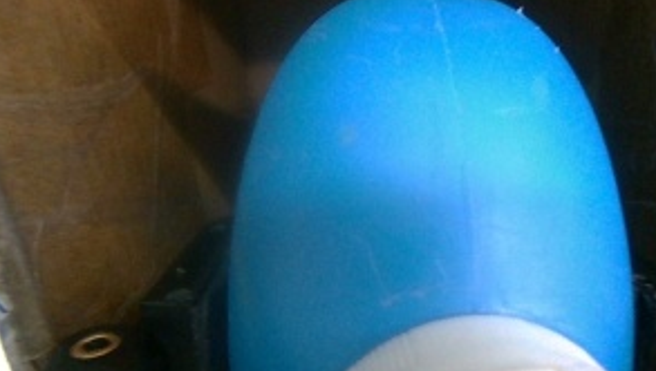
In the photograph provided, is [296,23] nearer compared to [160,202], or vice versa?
[160,202]

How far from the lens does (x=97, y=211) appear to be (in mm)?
76

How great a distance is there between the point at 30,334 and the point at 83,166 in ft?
0.083

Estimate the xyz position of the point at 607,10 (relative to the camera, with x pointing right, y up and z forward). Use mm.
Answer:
(58, 36, 100)

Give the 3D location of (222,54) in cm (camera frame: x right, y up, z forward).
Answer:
(-3.4, 4.2, 16.1)

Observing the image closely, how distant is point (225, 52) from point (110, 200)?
95 millimetres

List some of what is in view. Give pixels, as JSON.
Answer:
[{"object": "blue bottle", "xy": [433, 191]}]

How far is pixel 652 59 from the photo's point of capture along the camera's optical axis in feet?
0.281

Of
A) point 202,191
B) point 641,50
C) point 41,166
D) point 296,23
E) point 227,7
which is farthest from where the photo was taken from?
point 296,23

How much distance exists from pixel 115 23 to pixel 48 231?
0.139ft

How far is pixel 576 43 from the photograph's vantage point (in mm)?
113

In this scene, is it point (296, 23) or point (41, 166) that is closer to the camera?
point (41, 166)

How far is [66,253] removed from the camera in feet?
0.219

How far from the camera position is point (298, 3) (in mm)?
201

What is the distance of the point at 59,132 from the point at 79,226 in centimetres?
1.3

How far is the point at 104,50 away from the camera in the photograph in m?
0.083

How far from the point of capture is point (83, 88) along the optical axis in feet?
0.249

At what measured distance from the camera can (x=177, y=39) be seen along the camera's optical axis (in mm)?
120
